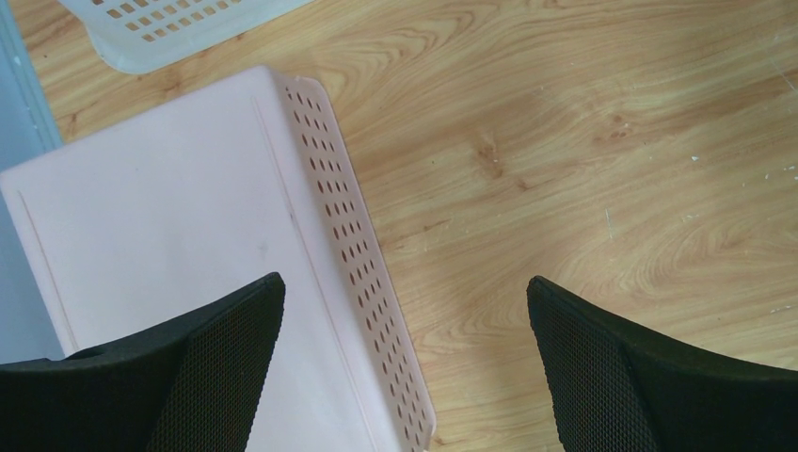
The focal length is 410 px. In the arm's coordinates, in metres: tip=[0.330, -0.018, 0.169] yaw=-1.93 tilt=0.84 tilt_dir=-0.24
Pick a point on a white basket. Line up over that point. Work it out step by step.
White basket: at (148, 33)
Going straight down, the gripper lands at: (434, 245)
Gap right in the image ~ -0.211 m
Gap up in the image ~ 0.153 m
Image right, in the arm's axes = (cos(yaw), sin(yaw)) = (cos(-1.93), sin(-1.93)) = (-0.352, -0.936)
Image up, in the arm's axes = (-sin(yaw), cos(yaw)) = (0.936, -0.352)
Move = gap right * image right + gap up * image up = -0.211 * (-0.352, -0.936) + 0.153 * (0.936, -0.352) = (0.217, 0.144) m
Goal = tip + move = (0.330, -0.018) + (0.217, 0.144) = (0.547, 0.126) m
Distance to move = sqrt(0.217**2 + 0.144**2) = 0.260 m
Already lined up (within 0.02 m)? 0.260 >= 0.02, so no
